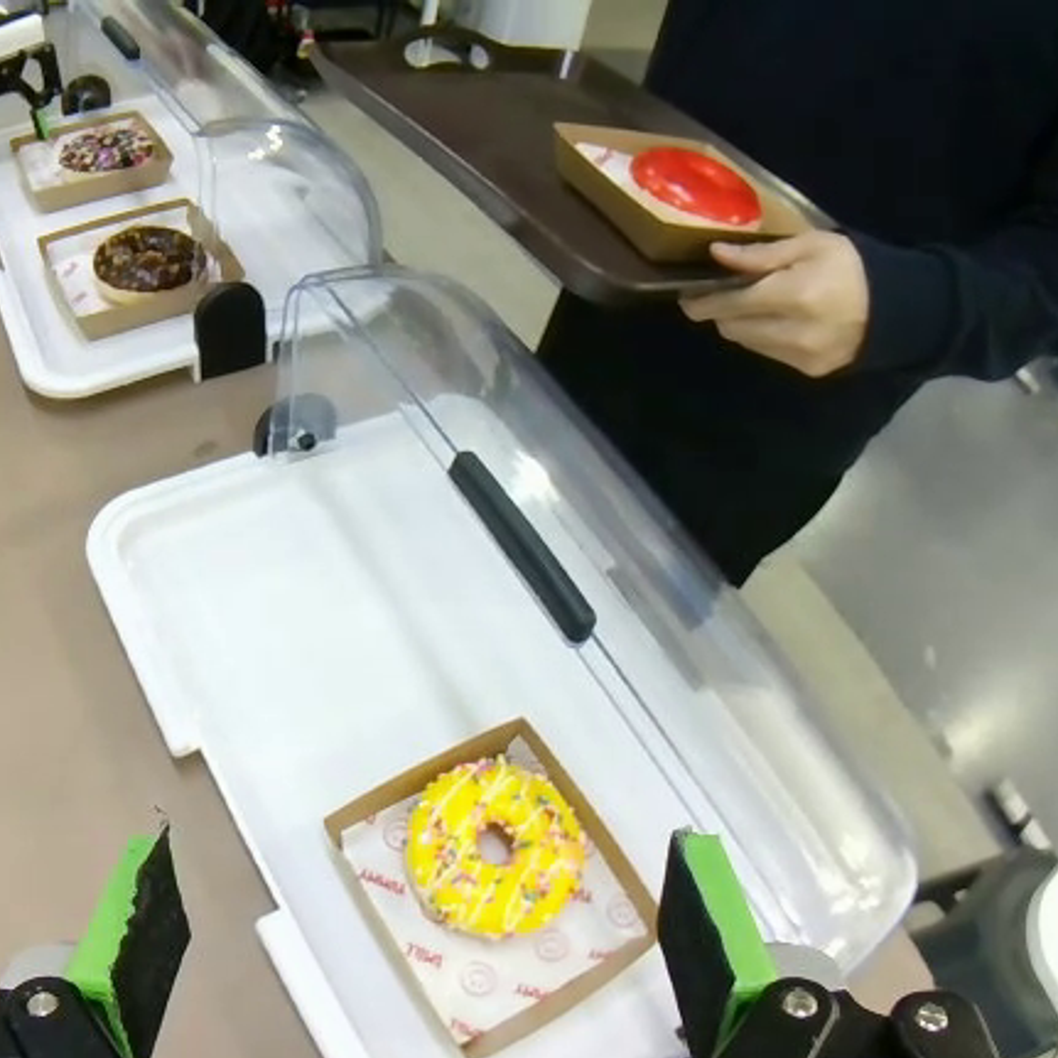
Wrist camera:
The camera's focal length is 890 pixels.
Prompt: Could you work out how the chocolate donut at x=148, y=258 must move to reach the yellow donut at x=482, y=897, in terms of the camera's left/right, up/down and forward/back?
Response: 9.8 inches right; 17.0 inches down; 9.6 inches back.

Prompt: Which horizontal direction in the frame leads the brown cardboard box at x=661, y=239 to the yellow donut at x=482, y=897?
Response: Left.

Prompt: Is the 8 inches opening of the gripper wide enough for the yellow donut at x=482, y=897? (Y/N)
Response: Y.

